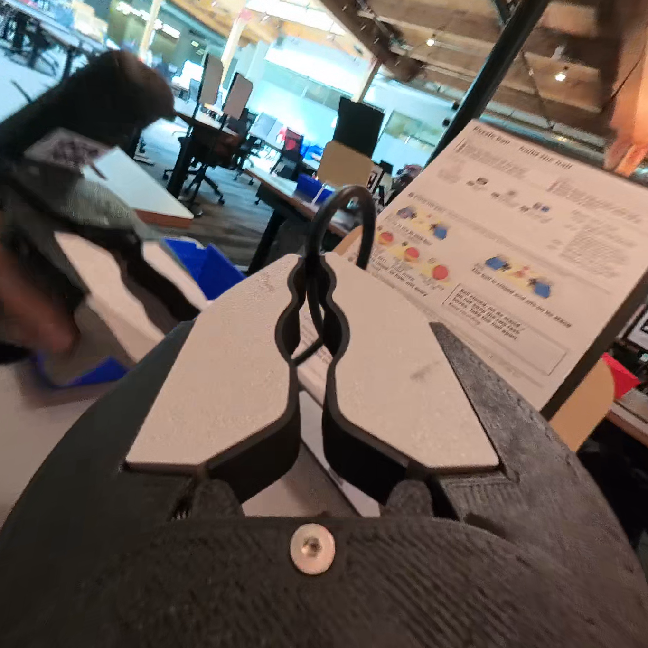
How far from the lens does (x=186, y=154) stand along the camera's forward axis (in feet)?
10.628

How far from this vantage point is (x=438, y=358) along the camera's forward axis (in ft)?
0.287

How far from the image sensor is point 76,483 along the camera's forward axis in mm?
63

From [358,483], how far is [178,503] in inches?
1.33

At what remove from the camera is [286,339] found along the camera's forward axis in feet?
0.312

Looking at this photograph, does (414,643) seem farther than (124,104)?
No

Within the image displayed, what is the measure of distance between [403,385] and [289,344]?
1.33 inches

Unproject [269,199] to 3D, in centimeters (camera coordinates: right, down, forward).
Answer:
(-34.0, -78.2, 228.8)

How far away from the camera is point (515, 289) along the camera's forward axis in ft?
1.429

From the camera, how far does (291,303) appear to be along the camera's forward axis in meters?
0.102

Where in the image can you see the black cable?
(342, 209)

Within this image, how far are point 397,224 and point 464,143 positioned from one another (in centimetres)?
16.6

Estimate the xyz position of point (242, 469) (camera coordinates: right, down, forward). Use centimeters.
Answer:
(-1.5, 2.5, 7.0)

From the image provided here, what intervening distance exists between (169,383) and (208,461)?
0.067 feet

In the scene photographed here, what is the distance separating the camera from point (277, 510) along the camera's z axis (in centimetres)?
42.6

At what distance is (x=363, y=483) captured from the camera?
0.077 metres

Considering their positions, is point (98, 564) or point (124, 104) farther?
point (124, 104)
